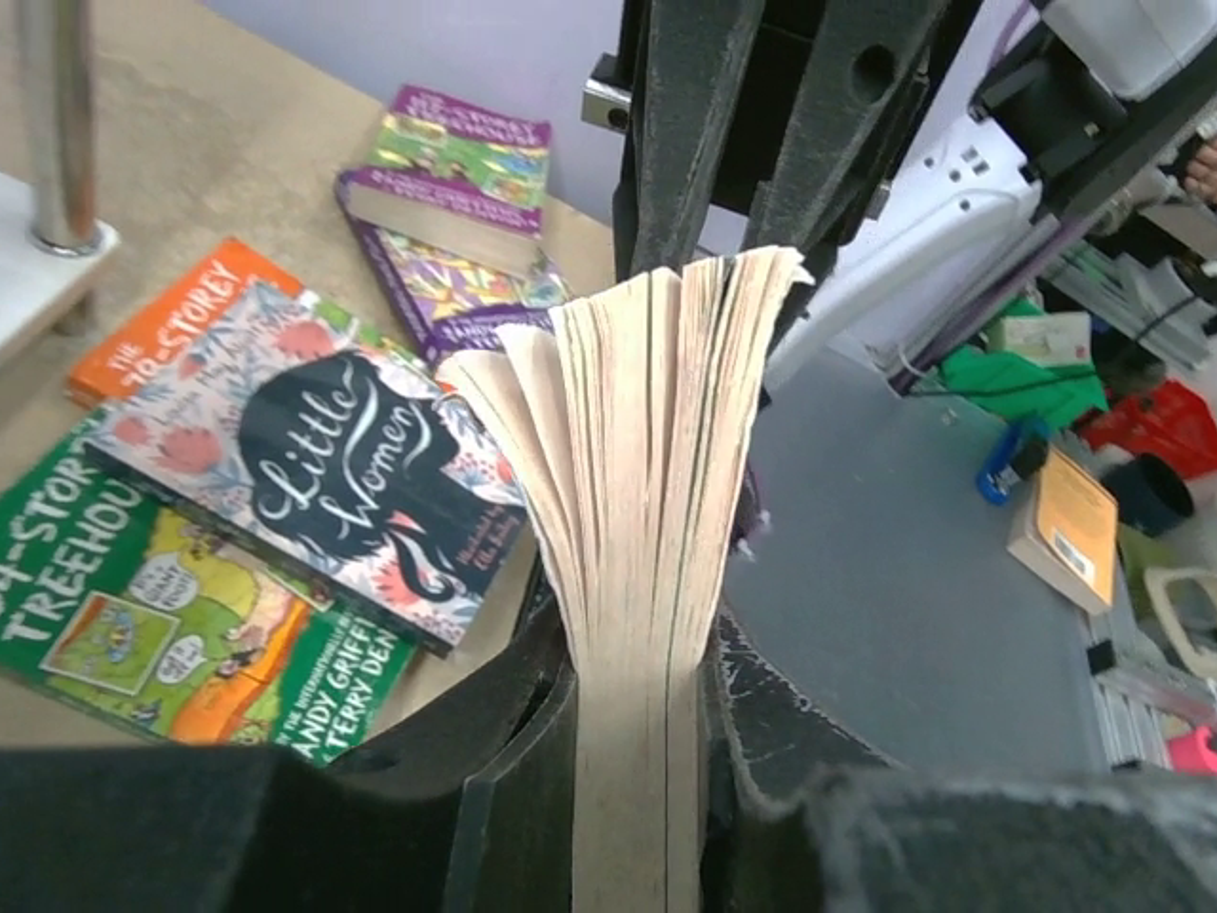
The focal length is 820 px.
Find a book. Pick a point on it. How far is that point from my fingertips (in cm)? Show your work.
Where the fingertips would meet: pixel (648, 602), depth ≈ 14.8 cm
Book: pixel (307, 446), depth ≈ 42.6 cm
Forward = object depth - fingertip depth = 42.6 - 14.8 = 27.8 cm
Right of the fingertips ≈ -19.3 cm
Down from the fingertips ≈ -3.4 cm
Straight-line distance = sqrt(forward^2 + right^2 + down^2) = sqrt(27.8^2 + (-19.3)^2 + (-3.4)^2) = 34.0 cm
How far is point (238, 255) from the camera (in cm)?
49.3
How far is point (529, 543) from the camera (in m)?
0.512
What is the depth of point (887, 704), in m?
0.597
